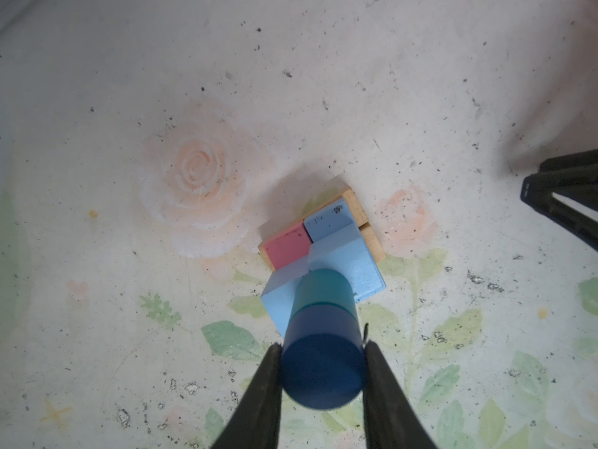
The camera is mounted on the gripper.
The approach depth from the fingertips to the blue slab at (333,217) is about 75 mm.
Relative to the jaws, the side-to-side position of the blue slab at (333,217) is 8 mm right.
Straight-line range from the fingertips to the navy cylinder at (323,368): 12 mm.
